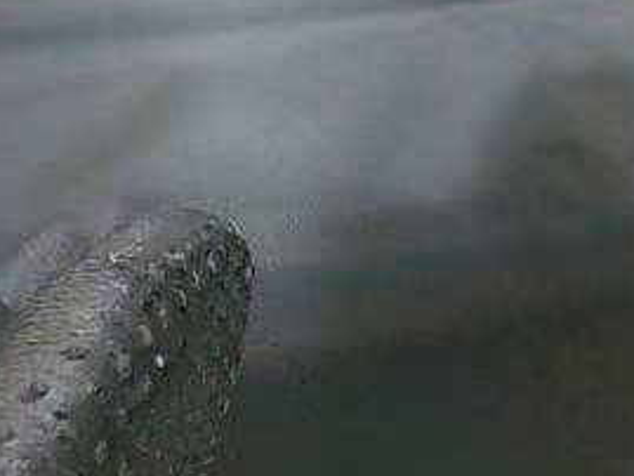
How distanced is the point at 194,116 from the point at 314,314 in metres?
0.05

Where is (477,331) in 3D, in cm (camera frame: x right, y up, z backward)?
(3.3, -1.9, -19.4)

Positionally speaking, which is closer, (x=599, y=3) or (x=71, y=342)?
(x=71, y=342)

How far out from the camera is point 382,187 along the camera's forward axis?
7.64 inches

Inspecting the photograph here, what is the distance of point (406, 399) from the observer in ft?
0.66

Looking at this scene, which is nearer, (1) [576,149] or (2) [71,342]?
(2) [71,342]

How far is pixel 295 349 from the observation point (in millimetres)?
189

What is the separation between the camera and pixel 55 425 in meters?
0.07

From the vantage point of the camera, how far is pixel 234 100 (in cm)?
21.2

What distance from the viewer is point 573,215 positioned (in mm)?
191

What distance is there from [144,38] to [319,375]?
0.09m

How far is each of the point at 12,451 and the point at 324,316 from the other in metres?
0.13

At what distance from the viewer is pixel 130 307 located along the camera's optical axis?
78 millimetres

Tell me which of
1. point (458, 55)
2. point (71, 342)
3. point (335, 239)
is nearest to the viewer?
point (71, 342)

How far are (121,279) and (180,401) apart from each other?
11 mm

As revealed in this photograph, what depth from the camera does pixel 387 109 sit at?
21.0 centimetres

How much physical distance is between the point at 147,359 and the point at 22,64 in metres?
0.16

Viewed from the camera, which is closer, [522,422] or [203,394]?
[203,394]

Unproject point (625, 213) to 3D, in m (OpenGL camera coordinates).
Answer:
(0.065, 0.005, -0.192)

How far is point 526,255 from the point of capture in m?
0.19

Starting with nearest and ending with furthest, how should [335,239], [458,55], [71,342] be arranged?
[71,342], [335,239], [458,55]

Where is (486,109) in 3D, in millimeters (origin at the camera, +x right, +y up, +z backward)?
(38, 29, -208)
